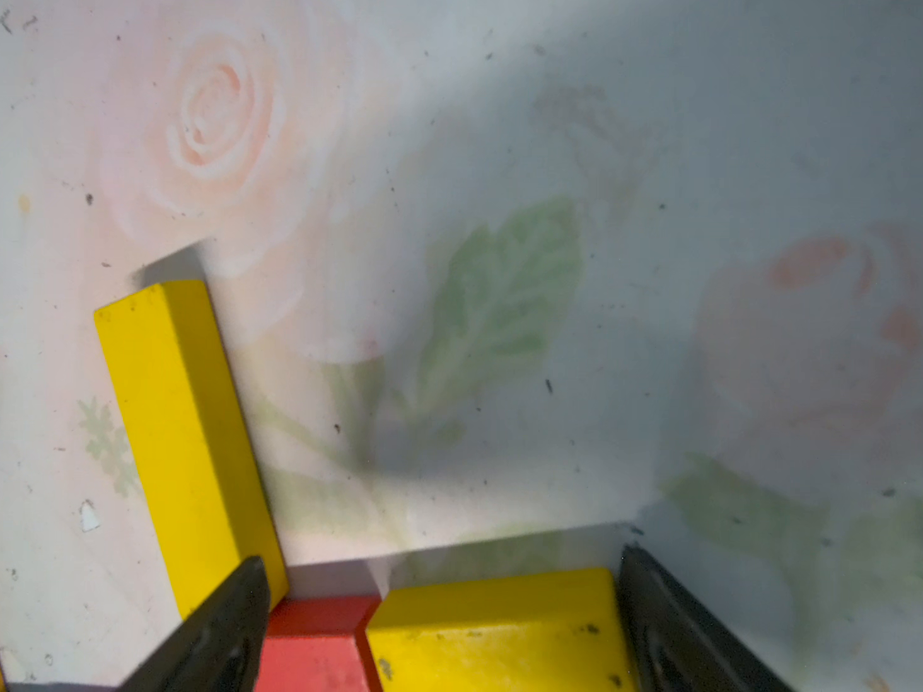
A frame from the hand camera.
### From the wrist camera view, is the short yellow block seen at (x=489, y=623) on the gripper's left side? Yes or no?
no

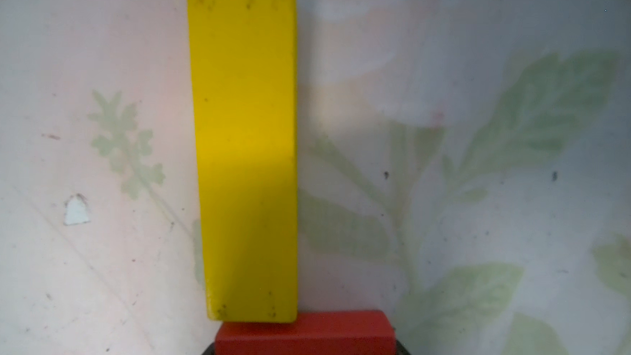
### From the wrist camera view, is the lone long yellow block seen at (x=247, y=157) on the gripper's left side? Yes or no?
yes

